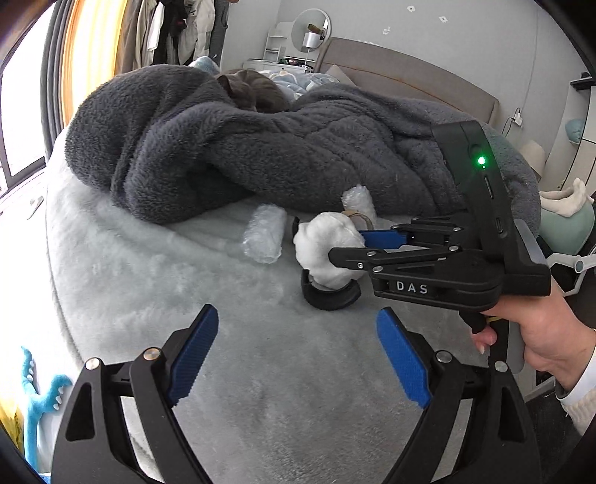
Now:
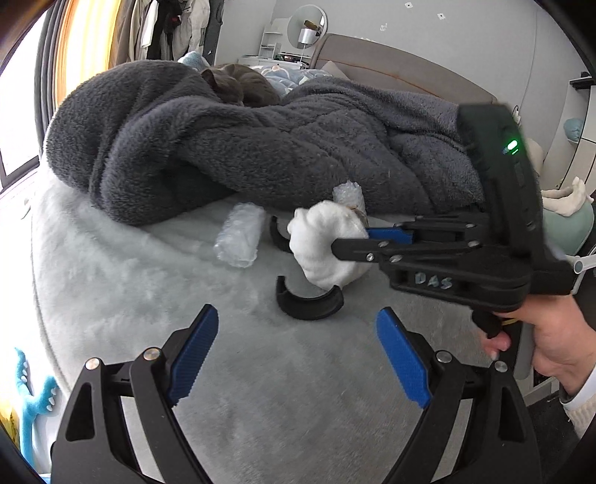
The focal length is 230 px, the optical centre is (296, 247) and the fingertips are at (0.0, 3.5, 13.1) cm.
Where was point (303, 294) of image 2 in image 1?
[323, 287]
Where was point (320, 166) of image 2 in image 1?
[334, 171]
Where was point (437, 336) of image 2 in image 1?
[443, 327]
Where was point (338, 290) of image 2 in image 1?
[355, 283]
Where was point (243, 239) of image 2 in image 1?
[269, 237]
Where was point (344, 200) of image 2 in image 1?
[348, 204]
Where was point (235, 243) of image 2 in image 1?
[262, 241]
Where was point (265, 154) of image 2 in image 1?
[286, 159]
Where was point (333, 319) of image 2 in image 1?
[350, 309]
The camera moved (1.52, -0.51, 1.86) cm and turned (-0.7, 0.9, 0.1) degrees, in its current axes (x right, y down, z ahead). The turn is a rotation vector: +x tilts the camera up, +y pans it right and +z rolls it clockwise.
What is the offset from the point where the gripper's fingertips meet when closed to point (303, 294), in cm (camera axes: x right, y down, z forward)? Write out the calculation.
In image 1: (323, 287)
Lens distortion: small
With the camera's turn undone = (323, 287) rotated by (0.7, -0.9, -0.1) degrees = (319, 284)
Disparity in x = 319 − 303 = 16 px
Pixels from centre = 319 − 296 = 23 px
Depth = (focal length × move right − pixels from centre × move ahead) ÷ disparity = (230 × 1.52 − 23 × 1.86) ÷ 16 = (349.6 − 42.78) ÷ 16 = 306.82 ÷ 16 = 19.2 cm
Right of the camera = (x − centre x) × depth ÷ focal length = (303 − 296) × 19.2 ÷ 230 = 0.6 cm
Down from the camera = (y − centre y) × depth ÷ focal length = (294 − 247) × 19.2 ÷ 230 = 3.9 cm
Offset = (right, down, depth) − fingertips = (0.6, 3.9, 19.2) − (0.0, 3.5, 13.1) = (0.6, 0.4, 6.1) cm
Between the fingers? no
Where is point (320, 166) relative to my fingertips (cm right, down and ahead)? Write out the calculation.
In image 1: (334, 171)
Lens distortion: too large to triangulate
Depth by eye ≈ 24.6 cm
Right of the camera ≈ 2.7 cm
Down from the camera ≈ -9.0 cm
Offset = (right, down, depth) − fingertips = (2.7, -9.0, 24.6) − (0.0, 3.5, 13.1) = (2.7, -12.5, 11.5) cm
Between the fingers? no
